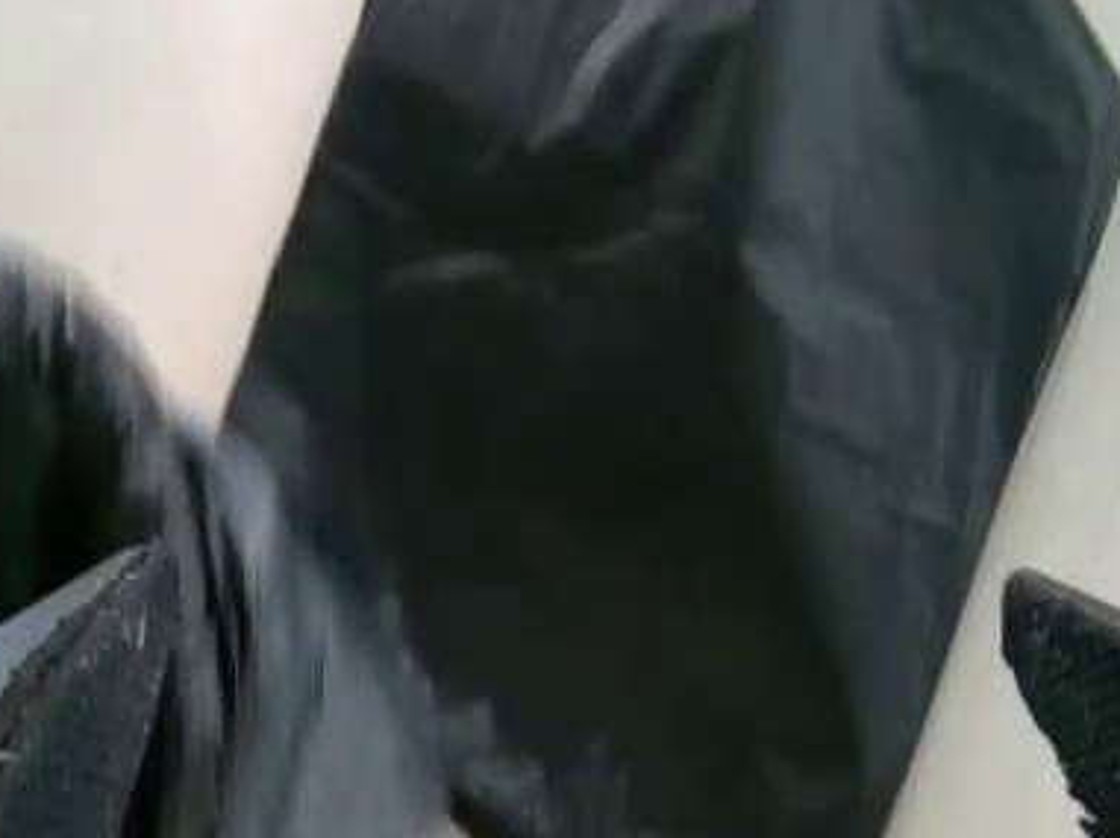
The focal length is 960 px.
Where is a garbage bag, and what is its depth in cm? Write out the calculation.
Location: (704, 204)
Edges: (281, 257), (988, 515)
Apparent size = sqrt((988 - 281)**2 + (515 - 257)**2) = 753 px
Real size ~ 29.7 cm
Depth = focal length * real size / apparent size = 960 * 29.7 / 753 = 37.9 cm
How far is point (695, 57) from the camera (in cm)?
35.7
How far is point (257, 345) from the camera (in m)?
0.434
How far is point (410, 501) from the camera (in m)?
0.401
